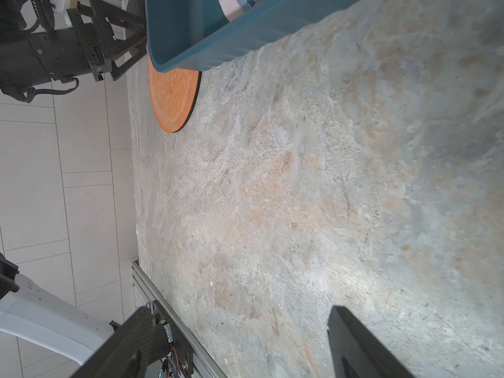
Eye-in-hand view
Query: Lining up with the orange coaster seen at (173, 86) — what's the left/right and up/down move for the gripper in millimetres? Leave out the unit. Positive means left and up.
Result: [122, 48]
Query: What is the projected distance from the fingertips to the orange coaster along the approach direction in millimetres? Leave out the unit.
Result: 369
